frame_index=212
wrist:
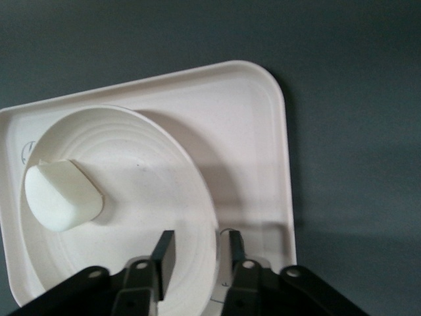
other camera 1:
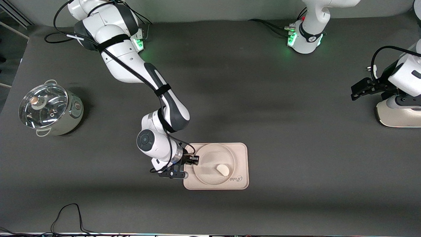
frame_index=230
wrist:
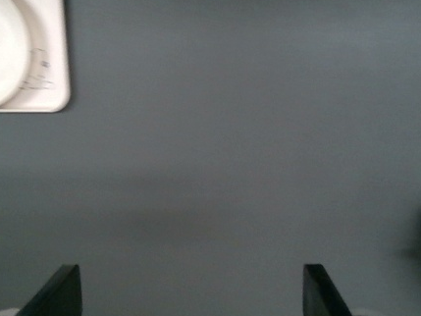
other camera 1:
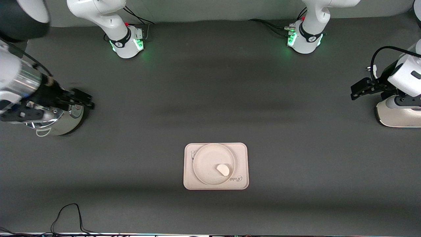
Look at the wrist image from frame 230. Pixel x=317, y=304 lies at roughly 0.128 m from the camera.
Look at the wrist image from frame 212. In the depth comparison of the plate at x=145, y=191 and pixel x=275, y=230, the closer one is pixel x=275, y=230.
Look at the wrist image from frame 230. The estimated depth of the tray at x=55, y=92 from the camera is 0.595 m.
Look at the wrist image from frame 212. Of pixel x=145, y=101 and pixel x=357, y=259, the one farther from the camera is pixel x=145, y=101.
